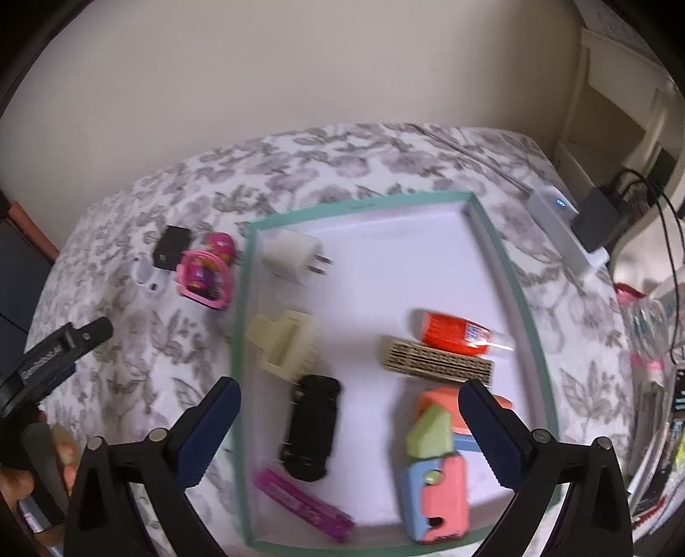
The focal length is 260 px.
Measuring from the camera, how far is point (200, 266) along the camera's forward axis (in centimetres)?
24.1

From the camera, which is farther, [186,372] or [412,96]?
[412,96]

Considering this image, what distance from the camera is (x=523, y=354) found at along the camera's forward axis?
0.176 meters

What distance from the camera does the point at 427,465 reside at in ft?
0.433

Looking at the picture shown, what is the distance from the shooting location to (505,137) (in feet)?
1.066

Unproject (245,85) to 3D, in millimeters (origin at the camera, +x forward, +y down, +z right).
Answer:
(323, -383, -180)

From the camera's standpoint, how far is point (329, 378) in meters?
0.172

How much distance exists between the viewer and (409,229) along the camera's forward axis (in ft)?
0.823

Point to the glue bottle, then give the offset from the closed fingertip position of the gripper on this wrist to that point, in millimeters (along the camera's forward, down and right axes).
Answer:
(460,336), offset (47, -11, 80)

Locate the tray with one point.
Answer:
(505, 257)

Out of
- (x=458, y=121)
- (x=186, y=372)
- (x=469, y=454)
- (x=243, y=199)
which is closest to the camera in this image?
(x=469, y=454)

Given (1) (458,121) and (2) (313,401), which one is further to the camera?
(1) (458,121)

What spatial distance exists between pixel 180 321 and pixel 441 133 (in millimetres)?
448

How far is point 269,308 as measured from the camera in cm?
23.2

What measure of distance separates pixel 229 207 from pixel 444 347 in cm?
31.2

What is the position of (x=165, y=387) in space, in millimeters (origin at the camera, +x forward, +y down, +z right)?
(211, 87, -184)

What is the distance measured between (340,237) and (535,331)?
0.646 feet

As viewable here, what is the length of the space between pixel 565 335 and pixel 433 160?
0.266m

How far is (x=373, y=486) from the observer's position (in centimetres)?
15.5
